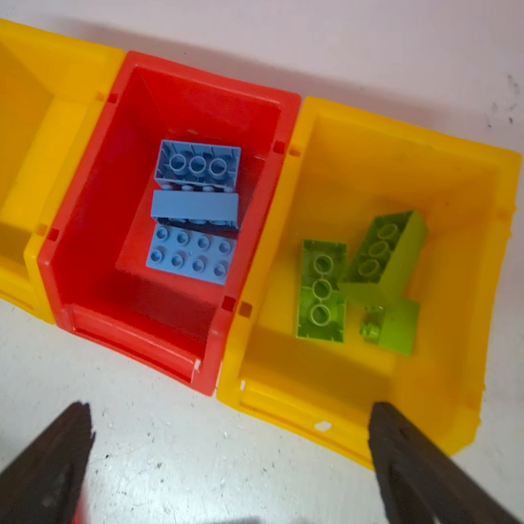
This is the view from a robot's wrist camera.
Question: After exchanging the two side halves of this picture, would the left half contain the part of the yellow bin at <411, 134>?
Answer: yes

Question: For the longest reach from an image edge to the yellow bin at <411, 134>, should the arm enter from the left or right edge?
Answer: left

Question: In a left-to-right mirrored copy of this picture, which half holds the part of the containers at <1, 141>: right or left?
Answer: right

